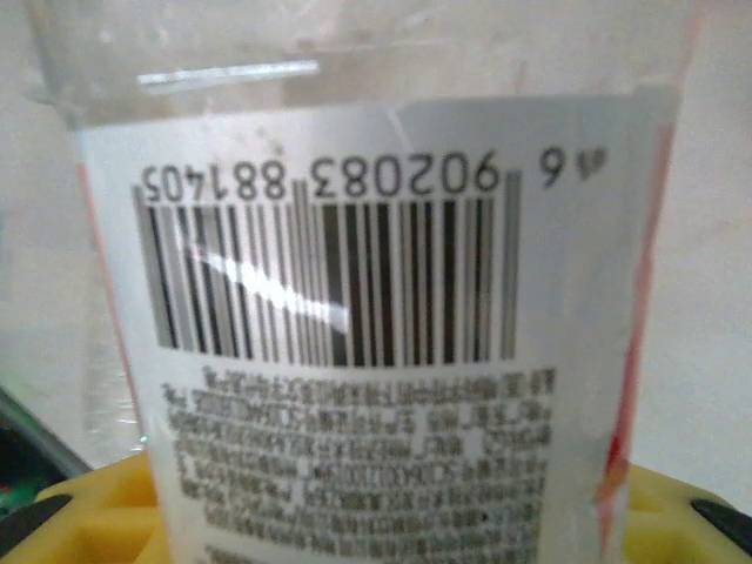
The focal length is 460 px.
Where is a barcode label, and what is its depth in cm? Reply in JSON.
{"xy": [299, 282], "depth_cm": 3.3}
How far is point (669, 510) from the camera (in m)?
0.061
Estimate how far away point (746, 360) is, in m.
0.160
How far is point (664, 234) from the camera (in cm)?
17.4
